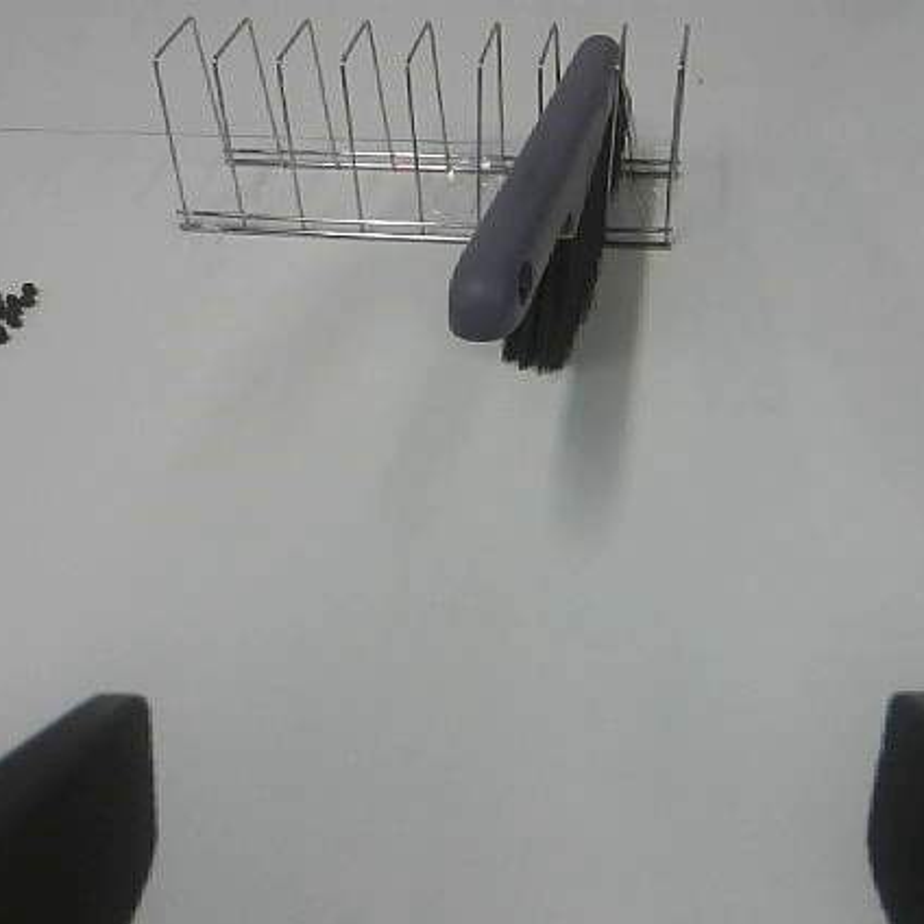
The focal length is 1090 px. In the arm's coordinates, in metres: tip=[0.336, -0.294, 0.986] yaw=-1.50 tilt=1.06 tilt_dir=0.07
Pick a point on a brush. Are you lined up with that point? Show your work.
Brush: pixel (548, 184)
Where the gripper would land, going straight down: below the picture
Gap right in the picture: about 0.020 m
Gap up in the picture: about 0.336 m
Picture right, in the arm's axes = (cos(yaw), sin(yaw)) = (cos(-1.50), sin(-1.50)) = (0.071, -0.997)
Picture up, in the arm's axes = (-sin(yaw), cos(yaw)) = (0.997, 0.071)
Move = gap right * picture right + gap up * picture up = 0.020 * (0.071, -0.997) + 0.336 * (0.997, 0.071) = (0.336, 0.004) m
Goal = tip + move = (0.336, -0.294) + (0.336, 0.004) = (0.672, -0.290) m
Distance to move = sqrt(0.336^2 + 0.004^2) = 0.336 m
Lined up (within 0.02 m)? 0.336 >= 0.02, so no
